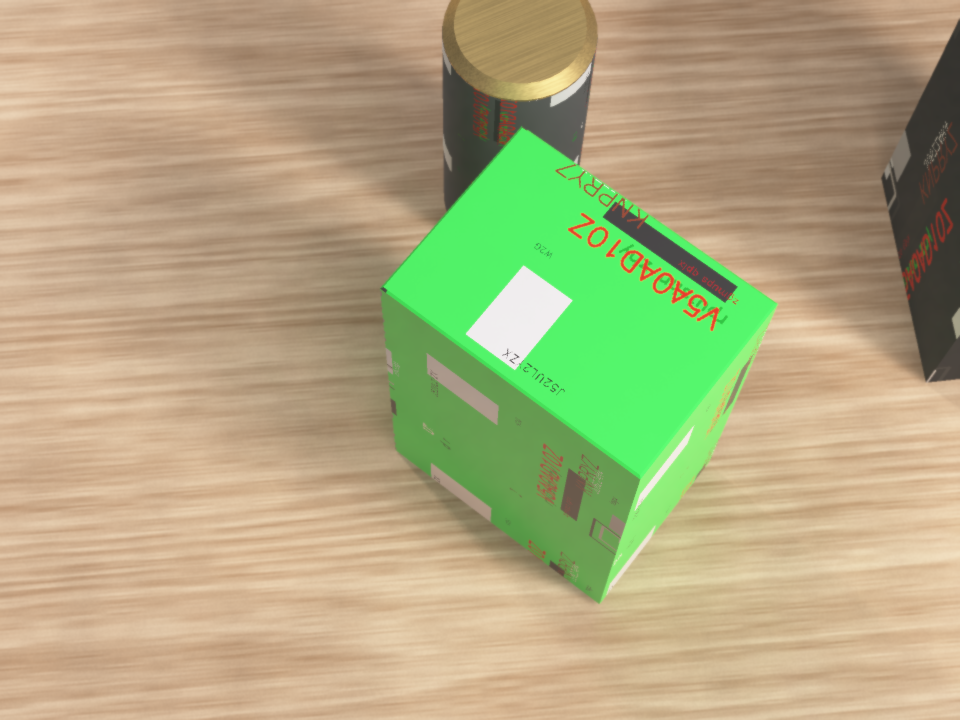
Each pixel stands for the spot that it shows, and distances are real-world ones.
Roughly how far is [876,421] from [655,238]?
190mm

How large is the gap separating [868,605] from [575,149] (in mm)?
203

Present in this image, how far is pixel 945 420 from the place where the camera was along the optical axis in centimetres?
70.5

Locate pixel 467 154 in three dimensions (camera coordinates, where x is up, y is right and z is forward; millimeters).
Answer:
(75, -5, 656)

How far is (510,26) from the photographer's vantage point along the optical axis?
2.003ft

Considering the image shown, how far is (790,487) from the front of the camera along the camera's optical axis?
69.4 cm

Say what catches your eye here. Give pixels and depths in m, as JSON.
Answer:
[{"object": "can", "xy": [513, 80], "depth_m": 0.603}]

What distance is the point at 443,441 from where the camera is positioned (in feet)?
2.099

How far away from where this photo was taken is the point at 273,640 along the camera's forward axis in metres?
0.670

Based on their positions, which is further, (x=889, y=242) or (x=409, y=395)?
(x=889, y=242)

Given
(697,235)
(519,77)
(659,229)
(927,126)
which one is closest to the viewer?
(659,229)

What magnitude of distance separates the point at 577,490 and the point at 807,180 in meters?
0.224

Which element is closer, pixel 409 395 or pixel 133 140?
pixel 409 395

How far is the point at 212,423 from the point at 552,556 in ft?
0.469

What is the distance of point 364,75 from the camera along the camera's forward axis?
0.756 m

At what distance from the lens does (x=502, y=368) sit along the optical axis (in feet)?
1.769

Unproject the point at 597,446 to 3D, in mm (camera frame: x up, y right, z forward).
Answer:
(-25, 35, 531)

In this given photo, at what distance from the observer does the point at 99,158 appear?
2.428 ft
